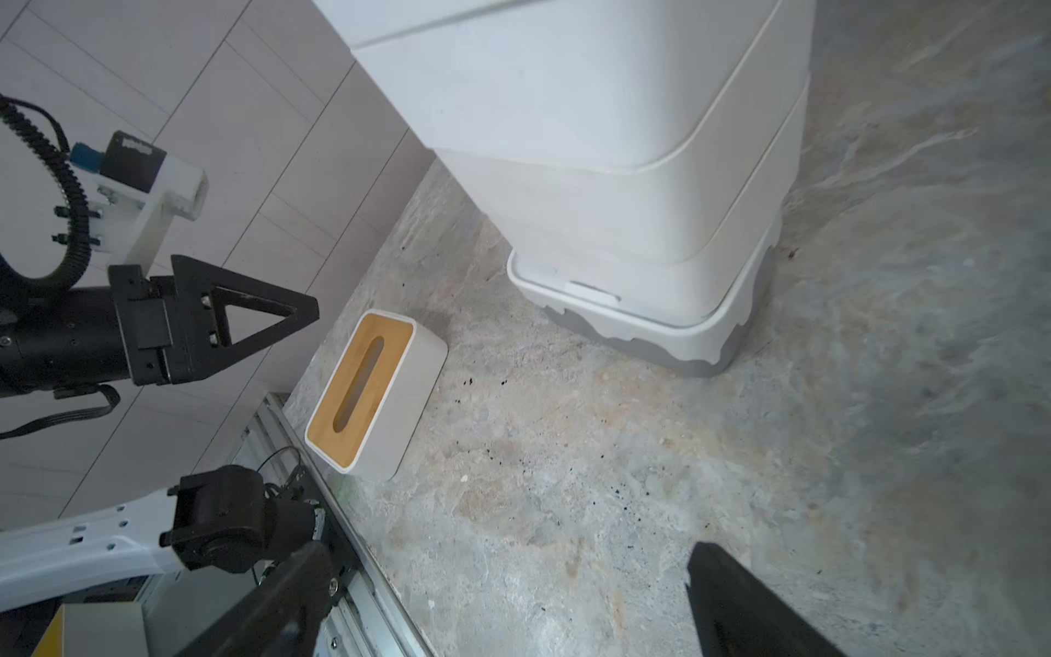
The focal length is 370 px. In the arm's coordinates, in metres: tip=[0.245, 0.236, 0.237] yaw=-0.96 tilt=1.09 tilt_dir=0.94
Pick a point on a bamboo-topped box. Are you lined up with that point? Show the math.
Bamboo-topped box: pixel (375, 398)
Going straight down, the gripper lands at: (677, 573)
Gap right in the image ≈ -0.284 m
Gap up in the image ≈ 0.163 m
Image right, in the arm's axes = (cos(yaw), sin(yaw)) = (cos(-0.96), sin(-0.96)) = (0.574, -0.819)
Image up, in the arm's axes = (-sin(yaw), cos(yaw)) = (0.819, 0.574)
Move = gap right * image right + gap up * image up = -0.284 * (0.574, -0.819) + 0.163 * (0.819, 0.574) = (-0.030, 0.326) m
Target = tip + move = (0.245, 0.236) + (-0.030, 0.326) = (0.215, 0.562) m
Length of the move = sqrt((-0.030)^2 + 0.326^2) = 0.327 m
Lined up (within 0.02 m)? 0.327 >= 0.02, so no
